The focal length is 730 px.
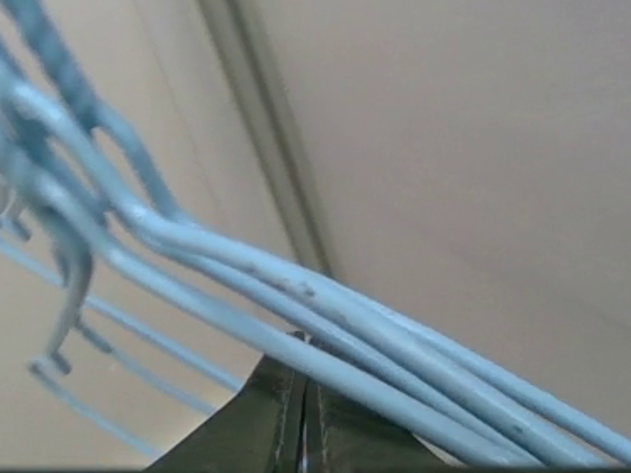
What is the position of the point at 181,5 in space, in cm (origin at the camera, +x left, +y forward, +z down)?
(9.5, 52.8, -16.4)

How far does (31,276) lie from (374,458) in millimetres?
503

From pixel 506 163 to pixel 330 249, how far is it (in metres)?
0.28

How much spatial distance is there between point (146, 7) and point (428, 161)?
0.755 ft

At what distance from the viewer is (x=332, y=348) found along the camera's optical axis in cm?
13.0

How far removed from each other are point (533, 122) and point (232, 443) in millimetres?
291

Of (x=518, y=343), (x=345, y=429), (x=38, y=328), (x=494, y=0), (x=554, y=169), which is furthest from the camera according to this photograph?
(x=38, y=328)

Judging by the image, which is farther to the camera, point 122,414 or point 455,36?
point 122,414

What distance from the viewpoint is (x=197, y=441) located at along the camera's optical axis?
0.09m

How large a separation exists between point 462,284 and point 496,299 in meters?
0.03

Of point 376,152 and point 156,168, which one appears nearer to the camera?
point 376,152

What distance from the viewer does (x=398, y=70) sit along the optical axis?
416 millimetres

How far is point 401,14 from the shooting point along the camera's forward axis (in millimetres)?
386

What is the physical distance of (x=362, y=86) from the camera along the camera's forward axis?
0.46 metres

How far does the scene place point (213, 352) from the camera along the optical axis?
0.66 m

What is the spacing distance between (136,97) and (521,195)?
293mm

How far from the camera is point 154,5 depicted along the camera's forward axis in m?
0.52

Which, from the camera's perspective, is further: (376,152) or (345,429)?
(376,152)

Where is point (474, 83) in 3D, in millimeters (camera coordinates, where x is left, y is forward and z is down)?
(-79, 365, -75)

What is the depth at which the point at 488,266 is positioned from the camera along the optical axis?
44.2 centimetres

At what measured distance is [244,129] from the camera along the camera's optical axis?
594mm

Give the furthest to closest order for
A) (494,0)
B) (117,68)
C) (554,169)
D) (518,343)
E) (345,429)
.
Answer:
1. (117,68)
2. (518,343)
3. (554,169)
4. (494,0)
5. (345,429)

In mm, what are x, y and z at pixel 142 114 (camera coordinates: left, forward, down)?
(127, 541, -90)
